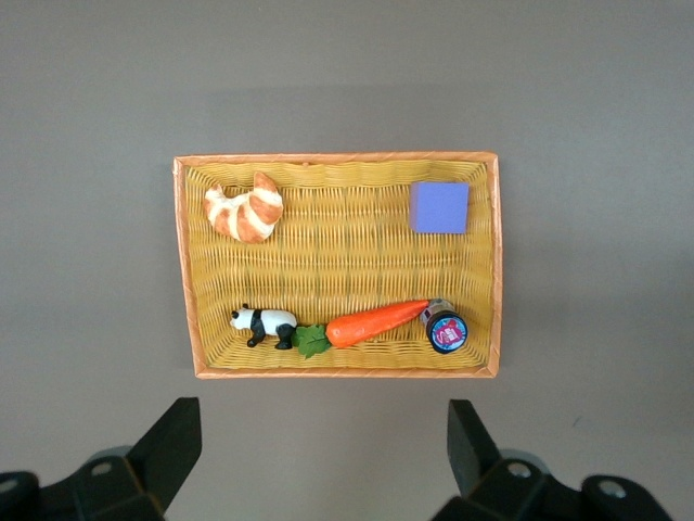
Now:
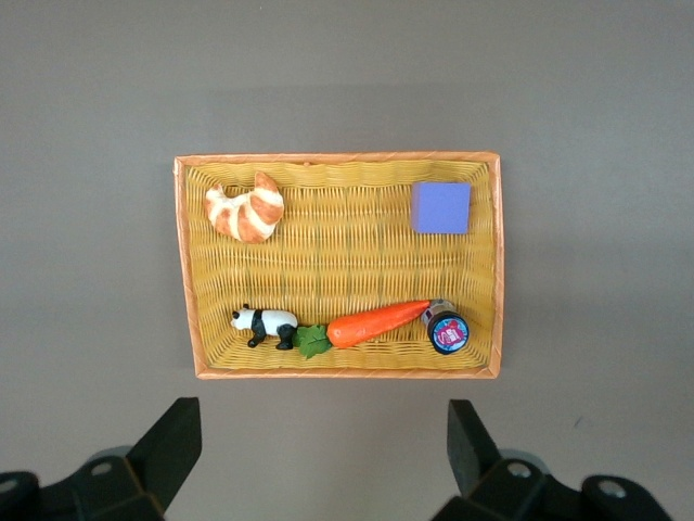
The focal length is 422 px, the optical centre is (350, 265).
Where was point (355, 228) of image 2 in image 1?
[353, 228]
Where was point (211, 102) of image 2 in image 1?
[211, 103]
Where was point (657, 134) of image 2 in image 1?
[655, 134]
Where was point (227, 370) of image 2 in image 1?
[226, 370]
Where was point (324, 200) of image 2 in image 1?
[323, 200]
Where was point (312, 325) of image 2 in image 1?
[311, 324]
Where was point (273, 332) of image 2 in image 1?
[273, 332]
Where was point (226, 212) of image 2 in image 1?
[225, 212]
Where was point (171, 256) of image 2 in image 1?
[171, 256]
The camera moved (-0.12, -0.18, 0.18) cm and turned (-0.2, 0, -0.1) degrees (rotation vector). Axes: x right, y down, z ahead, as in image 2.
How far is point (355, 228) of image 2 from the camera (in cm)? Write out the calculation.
Match in image 1: (353, 228)
Lens distortion: small
Corrected for the turn = (353, 228) rotated by (0.2, 0, 0.1) degrees = (353, 227)
Shift in x = 353 - 355 = -2 px, too small to triangulate
Depth by eye: about 57.2 cm
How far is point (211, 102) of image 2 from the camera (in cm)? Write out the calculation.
Match in image 1: (211, 103)
Lens distortion: small
Corrected for the turn = (211, 103) rotated by (0.2, 0, 0.1) degrees = (211, 101)
Shift in y = 101 - 102 = -1 px, too small to triangulate
Depth by eye: about 55.6 cm
